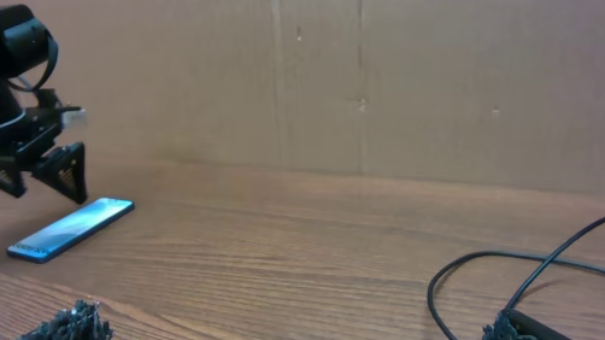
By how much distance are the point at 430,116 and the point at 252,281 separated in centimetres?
35.2

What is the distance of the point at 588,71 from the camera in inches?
19.12

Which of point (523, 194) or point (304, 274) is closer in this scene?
point (304, 274)

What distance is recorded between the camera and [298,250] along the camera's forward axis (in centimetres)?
46.1

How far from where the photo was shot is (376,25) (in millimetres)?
561

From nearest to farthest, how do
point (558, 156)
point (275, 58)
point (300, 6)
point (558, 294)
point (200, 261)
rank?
point (558, 294), point (200, 261), point (558, 156), point (300, 6), point (275, 58)

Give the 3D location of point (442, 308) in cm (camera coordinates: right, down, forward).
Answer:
(13.0, 12.7, 35.4)

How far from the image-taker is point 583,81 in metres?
0.491

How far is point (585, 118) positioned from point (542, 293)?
271 millimetres

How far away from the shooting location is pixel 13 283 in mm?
439

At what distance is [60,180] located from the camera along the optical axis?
0.461 meters

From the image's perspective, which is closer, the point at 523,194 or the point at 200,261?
the point at 200,261

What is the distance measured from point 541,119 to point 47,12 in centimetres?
90.0

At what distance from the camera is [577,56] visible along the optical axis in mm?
484

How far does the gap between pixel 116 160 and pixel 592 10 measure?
829 mm

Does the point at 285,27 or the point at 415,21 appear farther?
the point at 285,27

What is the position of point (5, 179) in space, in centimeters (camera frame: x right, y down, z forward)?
(-37.8, 1.2, 49.5)

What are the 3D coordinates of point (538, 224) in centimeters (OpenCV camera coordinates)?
(28.8, 6.7, 47.2)

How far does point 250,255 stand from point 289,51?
333 mm

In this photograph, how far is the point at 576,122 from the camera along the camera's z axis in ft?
1.670

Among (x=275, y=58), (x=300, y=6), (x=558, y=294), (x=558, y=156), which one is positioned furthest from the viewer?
(x=275, y=58)

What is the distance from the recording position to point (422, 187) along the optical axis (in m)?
0.592

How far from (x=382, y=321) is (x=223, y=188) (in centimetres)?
37.4
